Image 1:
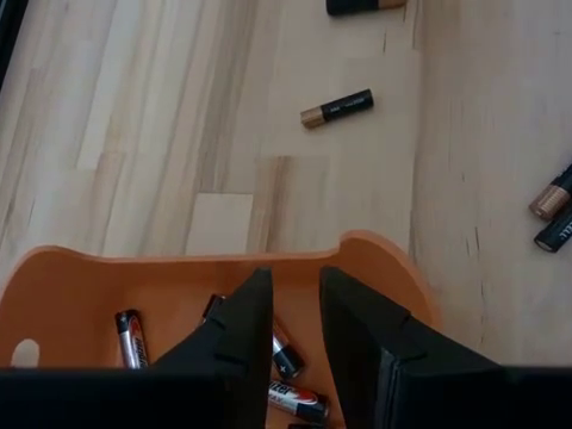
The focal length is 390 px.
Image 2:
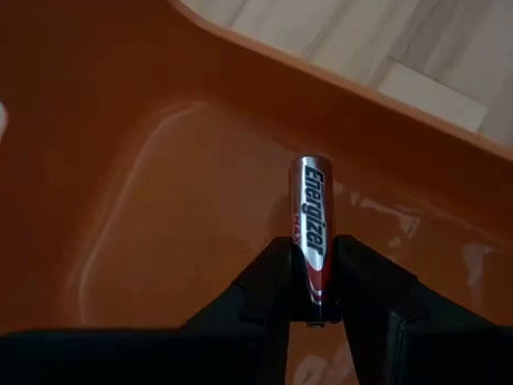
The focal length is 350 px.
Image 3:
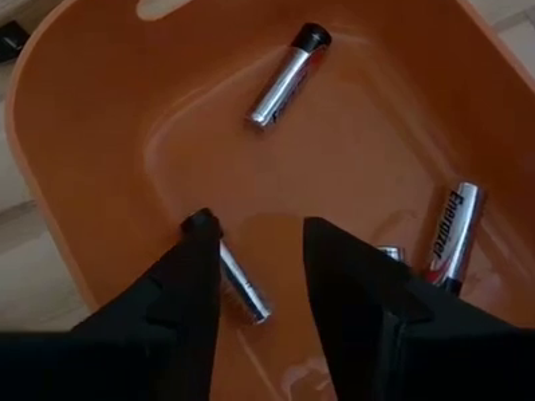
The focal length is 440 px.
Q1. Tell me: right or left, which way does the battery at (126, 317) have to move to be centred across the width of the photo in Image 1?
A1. right

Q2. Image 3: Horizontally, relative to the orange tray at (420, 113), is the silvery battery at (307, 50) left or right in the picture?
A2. left

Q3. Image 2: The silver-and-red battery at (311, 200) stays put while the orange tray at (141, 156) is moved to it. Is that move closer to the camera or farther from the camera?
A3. closer

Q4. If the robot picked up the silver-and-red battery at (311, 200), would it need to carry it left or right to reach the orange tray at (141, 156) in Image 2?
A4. left

